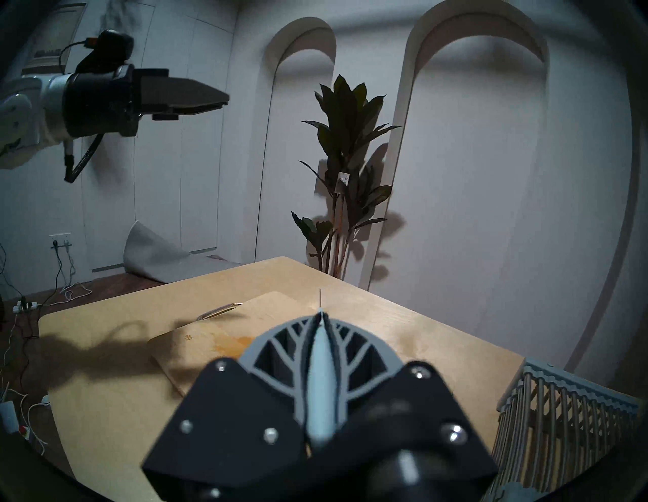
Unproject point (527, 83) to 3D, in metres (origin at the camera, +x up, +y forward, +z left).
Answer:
(0.934, 1.076, -1.149)

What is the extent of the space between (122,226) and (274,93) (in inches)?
69.83

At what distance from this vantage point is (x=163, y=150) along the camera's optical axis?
195.8 centimetres

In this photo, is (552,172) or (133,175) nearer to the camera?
(552,172)

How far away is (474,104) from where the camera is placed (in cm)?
127.6

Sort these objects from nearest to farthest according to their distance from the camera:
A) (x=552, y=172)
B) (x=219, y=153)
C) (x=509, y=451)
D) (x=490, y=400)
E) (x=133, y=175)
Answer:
(x=509, y=451), (x=490, y=400), (x=552, y=172), (x=133, y=175), (x=219, y=153)

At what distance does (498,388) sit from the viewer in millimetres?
331

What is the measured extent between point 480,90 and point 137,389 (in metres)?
1.868

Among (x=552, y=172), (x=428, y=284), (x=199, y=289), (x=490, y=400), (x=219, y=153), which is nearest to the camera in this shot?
(x=490, y=400)

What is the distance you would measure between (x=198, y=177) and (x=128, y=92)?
238.4 centimetres

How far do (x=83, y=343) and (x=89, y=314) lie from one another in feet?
0.266

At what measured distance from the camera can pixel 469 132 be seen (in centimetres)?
132.6

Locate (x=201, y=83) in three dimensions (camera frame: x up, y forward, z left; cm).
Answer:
(18.4, 24.3, 13.1)

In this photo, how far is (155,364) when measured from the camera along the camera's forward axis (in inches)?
11.60

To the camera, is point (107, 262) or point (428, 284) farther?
point (107, 262)

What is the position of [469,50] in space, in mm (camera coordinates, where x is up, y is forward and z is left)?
(1207, 1214, -890)

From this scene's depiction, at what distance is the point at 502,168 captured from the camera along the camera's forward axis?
49.46 inches

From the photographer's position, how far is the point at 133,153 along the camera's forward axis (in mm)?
1766

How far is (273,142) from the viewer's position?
2233 millimetres

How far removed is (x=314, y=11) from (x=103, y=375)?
2.361 m

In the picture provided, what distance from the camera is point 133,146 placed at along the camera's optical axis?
5.716ft

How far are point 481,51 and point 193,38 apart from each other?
2.250 metres

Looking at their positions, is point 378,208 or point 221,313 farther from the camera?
point 378,208
